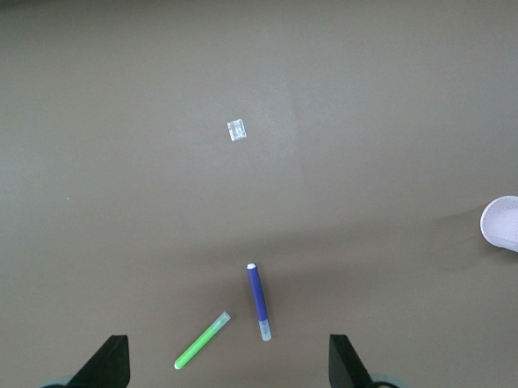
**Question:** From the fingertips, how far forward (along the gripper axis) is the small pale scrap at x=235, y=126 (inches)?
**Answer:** 15.2

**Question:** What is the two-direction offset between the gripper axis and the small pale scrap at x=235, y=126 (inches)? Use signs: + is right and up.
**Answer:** -0.6, 6.6

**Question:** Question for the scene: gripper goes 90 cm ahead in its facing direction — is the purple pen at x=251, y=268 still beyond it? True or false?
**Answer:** False

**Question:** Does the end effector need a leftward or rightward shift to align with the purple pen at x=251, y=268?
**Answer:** right

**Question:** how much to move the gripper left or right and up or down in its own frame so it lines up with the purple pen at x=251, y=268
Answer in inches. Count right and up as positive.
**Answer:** 0.4, -2.3

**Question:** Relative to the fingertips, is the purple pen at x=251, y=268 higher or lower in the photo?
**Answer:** Higher

